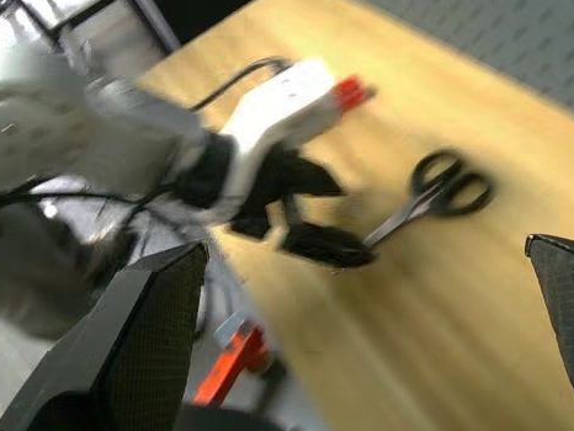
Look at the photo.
Judging by eye, the point at <41, 99> is 0.233 m from the camera.
Judging by eye, the point at <35, 180> is 0.263 m from the camera.
Judging by eye, the point at <423, 326> is 0.312 m from the camera.
Judging by eye, the point at <16, 150> is 0.244 m from the camera.
Judging by eye, the point at <456, 404> is 0.279 m from the camera.
Judging by eye, the point at <173, 304> is 0.089 m from the camera.
Along the camera's viewing axis, the point at <429, 179> is 0.373 m out.
